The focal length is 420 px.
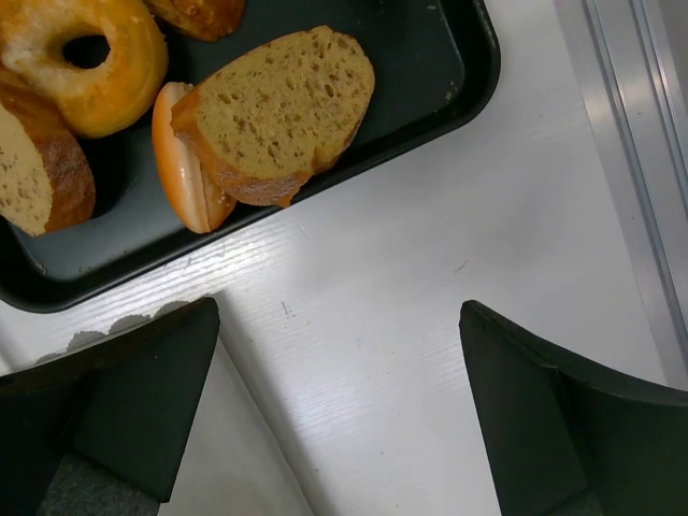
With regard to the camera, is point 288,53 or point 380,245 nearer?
point 288,53

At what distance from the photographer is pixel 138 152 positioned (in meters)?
0.27

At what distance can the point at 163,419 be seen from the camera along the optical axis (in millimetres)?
110

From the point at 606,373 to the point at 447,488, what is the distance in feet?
0.91

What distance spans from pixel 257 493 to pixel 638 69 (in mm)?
382

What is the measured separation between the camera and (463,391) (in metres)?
0.30

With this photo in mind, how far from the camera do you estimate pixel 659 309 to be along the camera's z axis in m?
0.30

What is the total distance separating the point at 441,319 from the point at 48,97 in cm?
27.0

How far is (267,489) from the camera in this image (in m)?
0.29

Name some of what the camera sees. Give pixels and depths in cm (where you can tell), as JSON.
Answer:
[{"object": "ring", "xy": [86, 54]}, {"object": "slice", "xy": [282, 108], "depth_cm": 22.2}]

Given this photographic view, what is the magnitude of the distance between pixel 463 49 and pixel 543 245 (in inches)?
5.45

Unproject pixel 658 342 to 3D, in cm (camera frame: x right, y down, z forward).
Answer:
(22.0, 6.3, 30.1)

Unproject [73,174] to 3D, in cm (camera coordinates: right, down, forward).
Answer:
(-15.5, -4.4, 23.1)

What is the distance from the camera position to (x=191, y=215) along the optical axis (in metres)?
0.24

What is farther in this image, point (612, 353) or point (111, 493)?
point (612, 353)

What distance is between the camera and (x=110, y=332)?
28.8cm

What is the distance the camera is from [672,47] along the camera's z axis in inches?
10.68

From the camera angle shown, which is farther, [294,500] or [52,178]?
[294,500]
